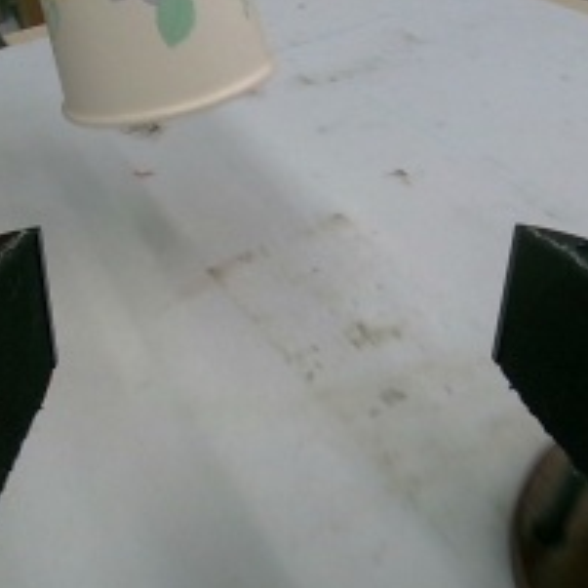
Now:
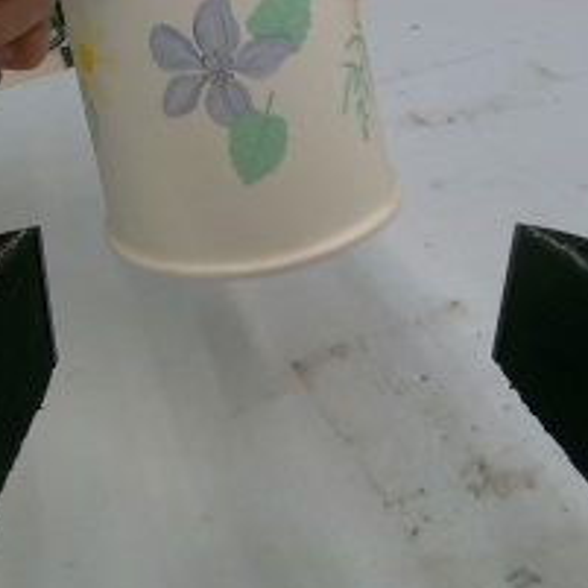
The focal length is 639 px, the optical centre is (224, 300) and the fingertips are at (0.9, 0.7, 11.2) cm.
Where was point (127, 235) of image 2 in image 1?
[82, 106]
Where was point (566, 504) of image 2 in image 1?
[423, 345]
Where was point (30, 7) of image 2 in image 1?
out of view
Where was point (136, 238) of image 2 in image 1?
[90, 105]
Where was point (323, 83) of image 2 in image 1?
out of view
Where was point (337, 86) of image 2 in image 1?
out of view
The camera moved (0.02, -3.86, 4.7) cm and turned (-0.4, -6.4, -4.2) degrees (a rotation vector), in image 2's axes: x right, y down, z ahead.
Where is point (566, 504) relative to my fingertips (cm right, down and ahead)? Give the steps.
Same point in image 1: (423, 345)
Lens distortion: small
Corrected for the turn = (423, 345) rotated by (0.4, 6.4, 4.2) degrees = (500, 360)
Disparity in y = 360 - 504 = -144 px
Pixels from centre = 360 - 300 = 60 px
Depth = (focal length * move down - pixels from centre * move ahead) / disparity = (639 * (-3.86) - 60 * 4.7) / (-144) = (-2466.54 - 282) / (-144) = -2748.54 / (-144) = 19.1 cm
Right of the camera = (x - centre x) * depth / focal length = (566 - 224) * 19.1 / 639 = 10.2 cm
Down from the camera = (y - centre y) * depth / focal length = (504 - 300) * 19.1 / 639 = 6.1 cm
Offset = (right, down, depth) - fingertips = (10.2, 6.1, 19.1) - (0.9, 0.7, 11.2) = (9.3, 5.4, 7.9) cm
Would the fingertips close on that exact spot? no
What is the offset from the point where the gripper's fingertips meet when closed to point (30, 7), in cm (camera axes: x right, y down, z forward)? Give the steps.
Same point in image 1: out of view, so can't triangulate
Depth by eye ~ 19.9 cm
Right of the camera = (x - centre x) * depth / focal length = (30 - 224) * 19.9 / 639 = -6.0 cm
Down from the camera = (y - centre y) * depth / focal length = (7 - 300) * 19.9 / 639 = -9.1 cm
Offset = (right, down, depth) - fingertips = (-6.0, -9.1, 19.9) - (0.9, 0.7, 11.2) = (-6.9, -9.8, 8.7) cm
Would the fingertips close on that exact spot? no
